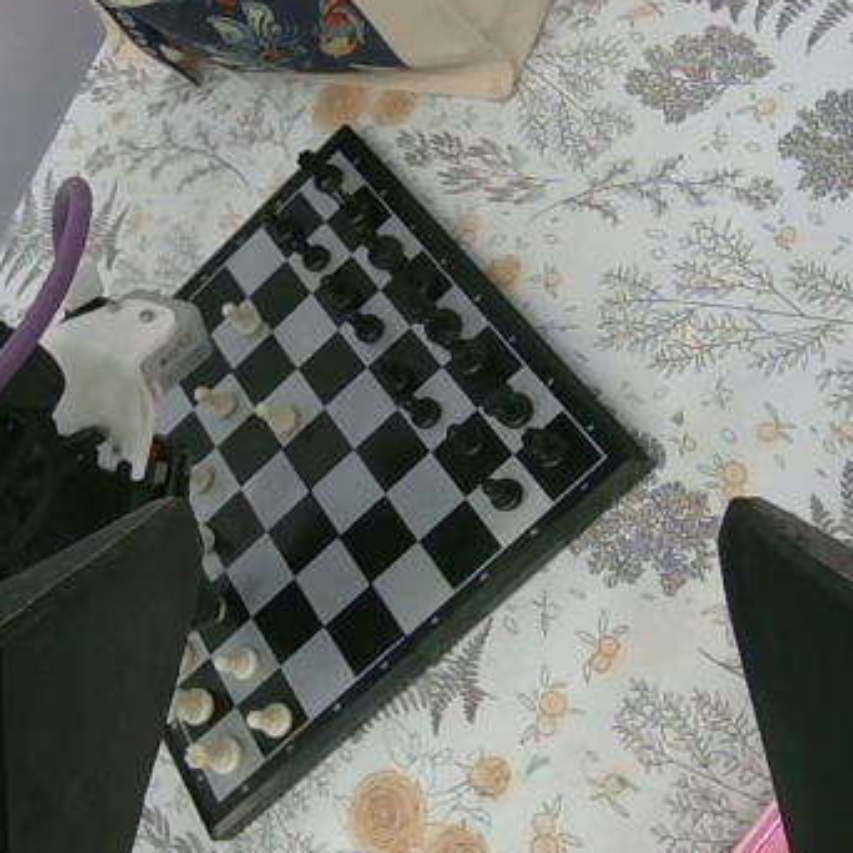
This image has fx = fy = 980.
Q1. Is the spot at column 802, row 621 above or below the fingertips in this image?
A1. Below

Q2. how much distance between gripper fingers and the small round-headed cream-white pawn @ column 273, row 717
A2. Roughly 0.365 meters

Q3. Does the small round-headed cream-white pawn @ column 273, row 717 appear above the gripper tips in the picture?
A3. No

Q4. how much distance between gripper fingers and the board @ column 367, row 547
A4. Roughly 0.343 meters

